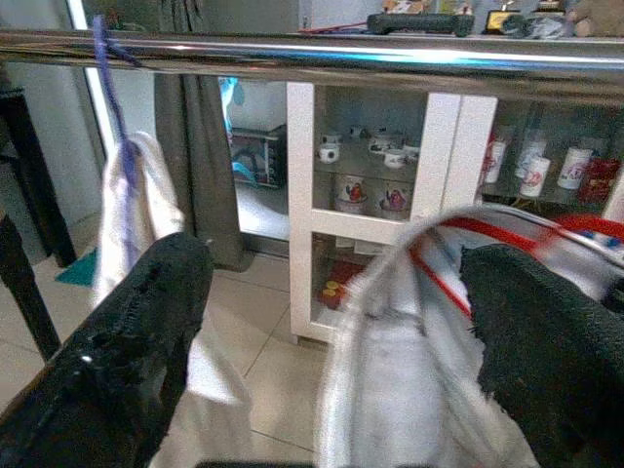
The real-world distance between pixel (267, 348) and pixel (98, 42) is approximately 108.9 cm.
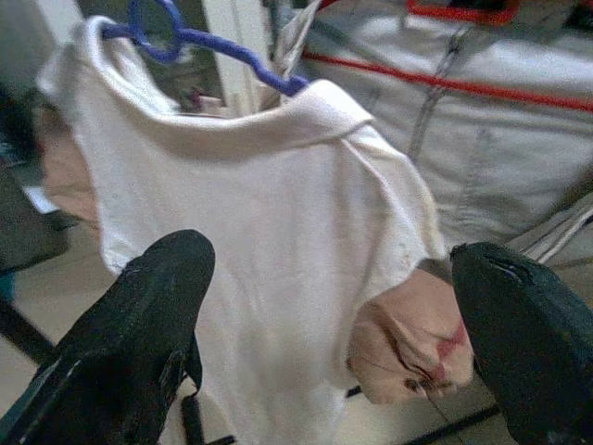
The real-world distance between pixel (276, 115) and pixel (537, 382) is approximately 17.5 cm.
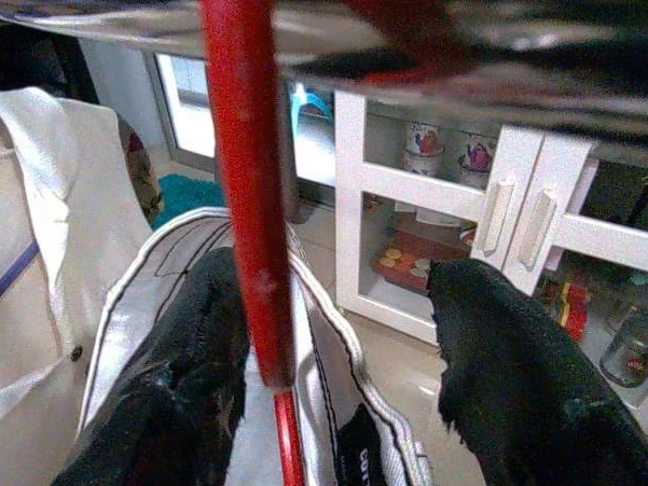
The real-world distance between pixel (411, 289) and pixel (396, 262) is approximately 7.9 cm.
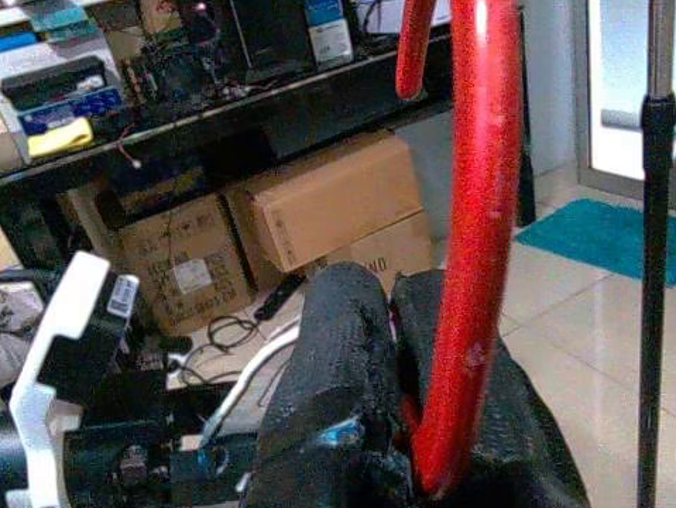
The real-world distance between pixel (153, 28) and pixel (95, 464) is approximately 133.2 cm.
